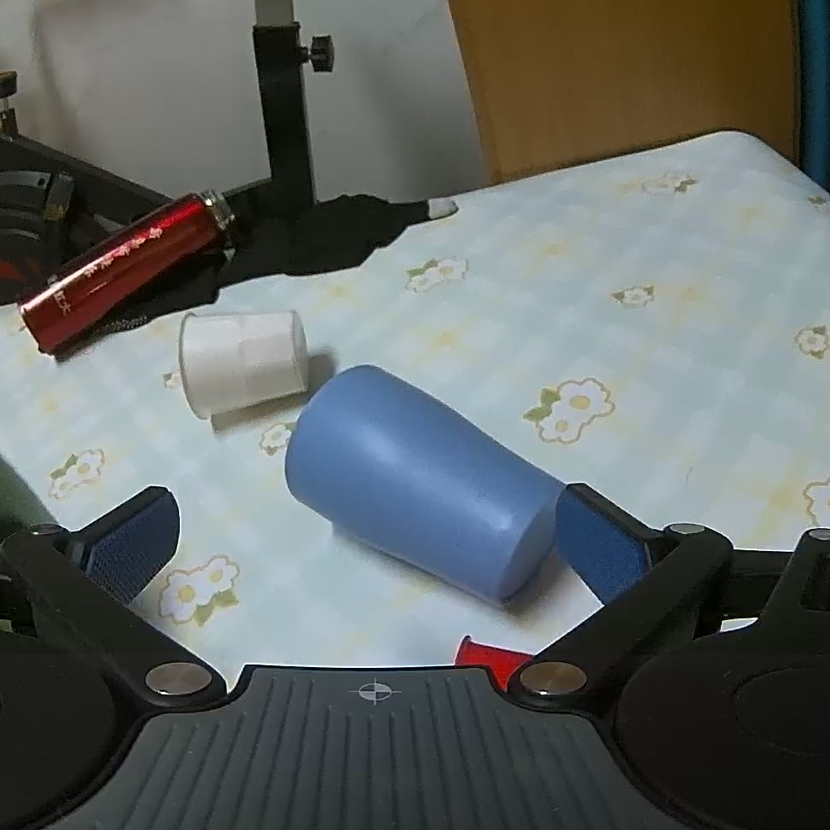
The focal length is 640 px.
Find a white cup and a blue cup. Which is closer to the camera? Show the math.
White cup: at (244, 360), depth: about 34.9 cm
Blue cup: at (415, 480), depth: about 23.3 cm
Compare the depths: 23.3 < 34.9
Closer to the camera: blue cup
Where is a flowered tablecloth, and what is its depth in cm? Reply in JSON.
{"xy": [695, 344], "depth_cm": 31.8}
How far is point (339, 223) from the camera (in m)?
0.523
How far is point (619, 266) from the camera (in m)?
0.390
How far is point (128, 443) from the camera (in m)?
0.389
